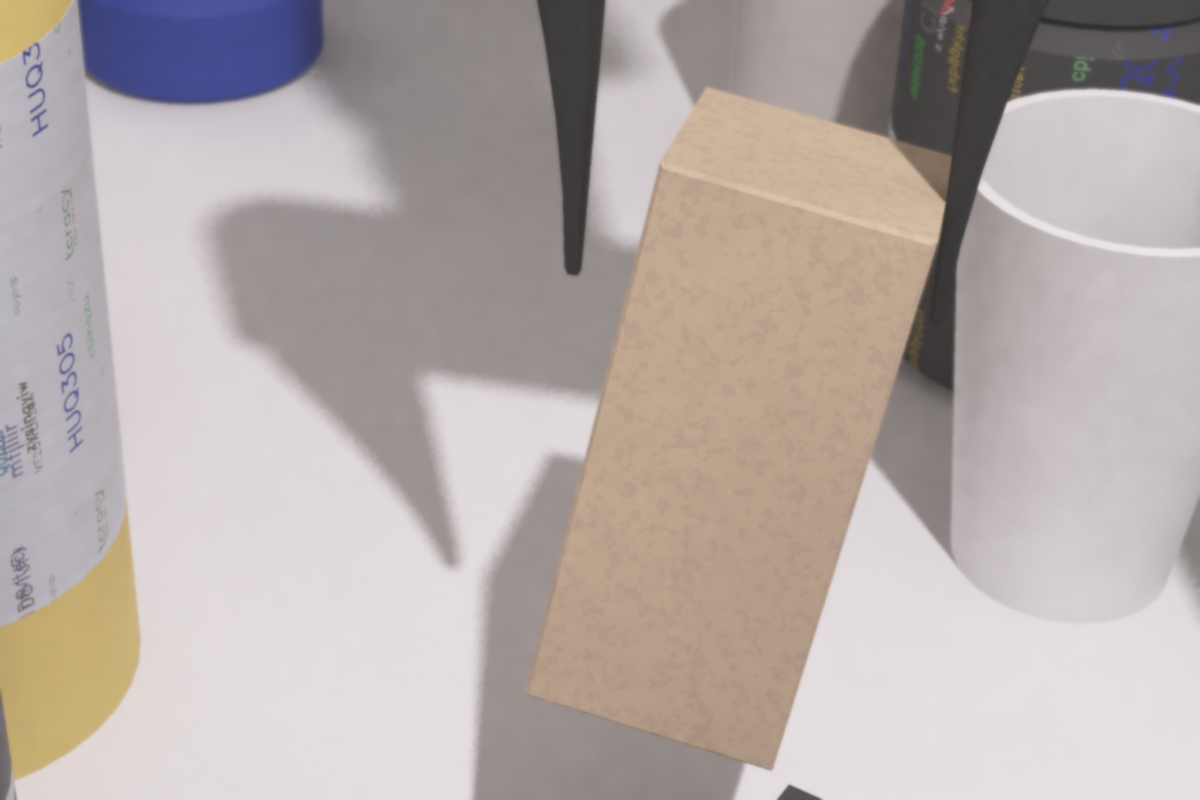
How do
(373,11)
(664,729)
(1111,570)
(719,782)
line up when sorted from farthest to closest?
1. (373,11)
2. (1111,570)
3. (719,782)
4. (664,729)

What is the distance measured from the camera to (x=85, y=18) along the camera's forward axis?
704 millimetres

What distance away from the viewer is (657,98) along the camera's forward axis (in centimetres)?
72.4

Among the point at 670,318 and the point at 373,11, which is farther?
the point at 373,11

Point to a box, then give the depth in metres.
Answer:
(737, 422), 0.384 metres

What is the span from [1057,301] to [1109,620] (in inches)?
3.60

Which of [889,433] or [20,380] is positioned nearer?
[20,380]

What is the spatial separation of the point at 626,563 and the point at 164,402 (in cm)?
21.3

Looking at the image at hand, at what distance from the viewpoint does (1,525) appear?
428 millimetres

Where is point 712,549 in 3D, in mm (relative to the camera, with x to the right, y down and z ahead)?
(20, 26, 393)

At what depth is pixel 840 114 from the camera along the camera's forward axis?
644mm

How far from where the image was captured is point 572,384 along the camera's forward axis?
1.929 ft

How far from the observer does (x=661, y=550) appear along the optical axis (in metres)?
0.395

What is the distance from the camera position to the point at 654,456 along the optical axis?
15.32 inches

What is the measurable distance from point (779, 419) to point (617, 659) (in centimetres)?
5.6

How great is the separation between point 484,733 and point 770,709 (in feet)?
0.311

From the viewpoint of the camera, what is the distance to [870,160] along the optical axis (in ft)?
1.305

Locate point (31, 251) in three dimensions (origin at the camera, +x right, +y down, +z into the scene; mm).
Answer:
(-102, -27, 407)
